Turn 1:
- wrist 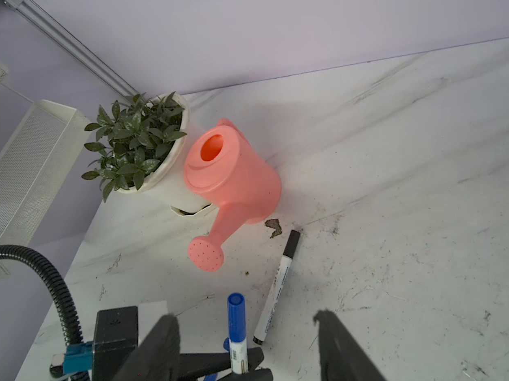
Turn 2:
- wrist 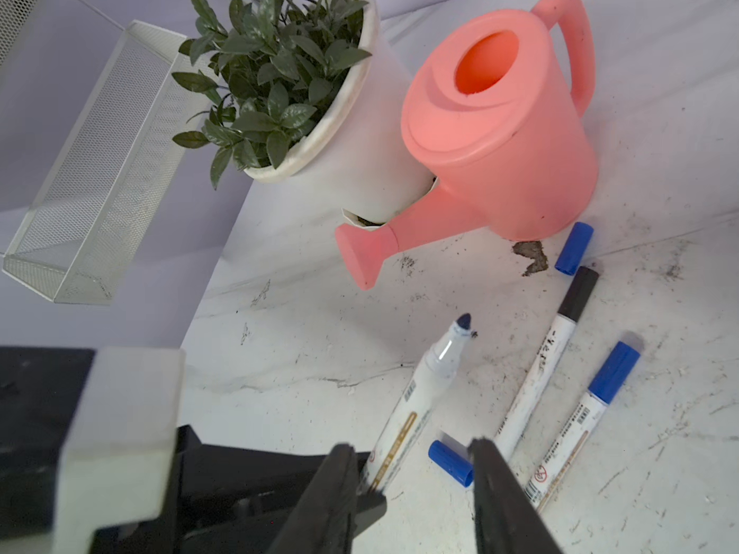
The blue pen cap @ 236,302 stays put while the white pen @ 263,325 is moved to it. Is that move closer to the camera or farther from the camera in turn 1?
closer

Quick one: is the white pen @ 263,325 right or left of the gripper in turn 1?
right

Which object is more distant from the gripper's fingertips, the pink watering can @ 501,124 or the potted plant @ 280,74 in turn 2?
the potted plant

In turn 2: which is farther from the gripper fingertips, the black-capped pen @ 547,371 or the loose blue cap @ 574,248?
the loose blue cap

